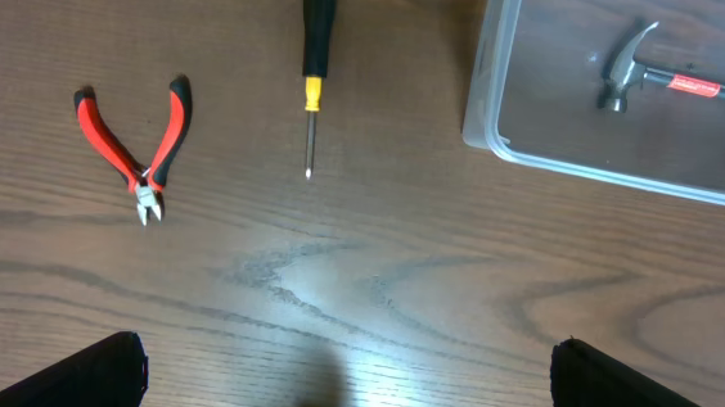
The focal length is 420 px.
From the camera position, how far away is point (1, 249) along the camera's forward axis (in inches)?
12.46

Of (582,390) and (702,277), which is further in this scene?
(702,277)

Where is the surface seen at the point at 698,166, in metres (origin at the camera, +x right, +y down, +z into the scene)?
(0.260, -0.029, 0.328)

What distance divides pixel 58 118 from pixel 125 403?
306mm

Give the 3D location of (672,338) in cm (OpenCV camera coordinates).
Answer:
(25.3, 11.0, 34.2)

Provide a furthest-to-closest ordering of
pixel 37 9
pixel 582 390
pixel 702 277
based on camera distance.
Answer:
pixel 702 277 → pixel 37 9 → pixel 582 390

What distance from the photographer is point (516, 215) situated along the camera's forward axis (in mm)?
328

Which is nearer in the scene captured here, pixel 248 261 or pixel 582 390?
pixel 582 390

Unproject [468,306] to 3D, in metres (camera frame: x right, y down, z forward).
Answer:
(0.084, 0.082, 0.334)

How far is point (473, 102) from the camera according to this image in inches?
12.33

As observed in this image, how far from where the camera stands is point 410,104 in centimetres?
31.7

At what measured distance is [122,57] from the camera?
12.07 inches

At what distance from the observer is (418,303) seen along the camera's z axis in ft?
1.089

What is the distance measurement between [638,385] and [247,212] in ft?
0.936

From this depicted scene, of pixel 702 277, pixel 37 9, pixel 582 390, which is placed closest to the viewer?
pixel 582 390

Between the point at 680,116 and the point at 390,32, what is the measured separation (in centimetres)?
23.0

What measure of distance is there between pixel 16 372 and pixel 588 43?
0.519 m

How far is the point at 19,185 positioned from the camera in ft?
1.025

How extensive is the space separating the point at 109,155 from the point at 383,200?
0.208 meters

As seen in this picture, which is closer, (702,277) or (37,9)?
(37,9)

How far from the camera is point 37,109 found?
30.8 centimetres

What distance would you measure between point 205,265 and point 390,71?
20.6cm

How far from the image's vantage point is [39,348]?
1.066 feet
